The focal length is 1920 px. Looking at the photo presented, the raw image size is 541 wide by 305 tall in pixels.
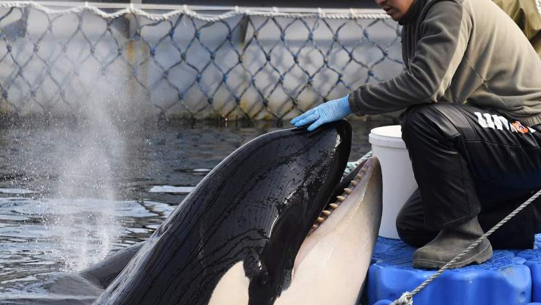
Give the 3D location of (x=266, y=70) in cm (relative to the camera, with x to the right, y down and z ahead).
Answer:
(-4, -81, 1911)

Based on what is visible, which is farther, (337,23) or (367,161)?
(337,23)

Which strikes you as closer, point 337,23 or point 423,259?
point 423,259

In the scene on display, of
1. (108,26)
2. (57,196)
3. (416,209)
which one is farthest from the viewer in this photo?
(108,26)

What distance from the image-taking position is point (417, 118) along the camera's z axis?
6.96 metres

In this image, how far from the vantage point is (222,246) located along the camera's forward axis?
20.4 ft

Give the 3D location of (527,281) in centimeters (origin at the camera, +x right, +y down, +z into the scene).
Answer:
(94, 47, 704)

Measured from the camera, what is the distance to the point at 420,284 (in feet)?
22.8

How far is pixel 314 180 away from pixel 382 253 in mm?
1164

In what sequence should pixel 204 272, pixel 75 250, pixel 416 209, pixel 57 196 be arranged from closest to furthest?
pixel 204 272
pixel 416 209
pixel 75 250
pixel 57 196

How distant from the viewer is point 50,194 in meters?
13.4

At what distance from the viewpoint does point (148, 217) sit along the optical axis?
12.4 metres

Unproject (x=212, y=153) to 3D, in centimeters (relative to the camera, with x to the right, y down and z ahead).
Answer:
(-48, 1, 1593)

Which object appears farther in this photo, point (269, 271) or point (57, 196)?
point (57, 196)

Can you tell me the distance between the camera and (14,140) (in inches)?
653

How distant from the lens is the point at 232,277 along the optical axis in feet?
20.2

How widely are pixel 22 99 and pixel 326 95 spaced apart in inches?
119

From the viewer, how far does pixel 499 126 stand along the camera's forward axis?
23.3 feet

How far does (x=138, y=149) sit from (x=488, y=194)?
29.5ft

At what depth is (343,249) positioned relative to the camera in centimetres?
680

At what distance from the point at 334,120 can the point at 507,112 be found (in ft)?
2.63

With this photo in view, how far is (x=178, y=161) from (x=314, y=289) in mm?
8859

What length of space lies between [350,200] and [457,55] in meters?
0.65
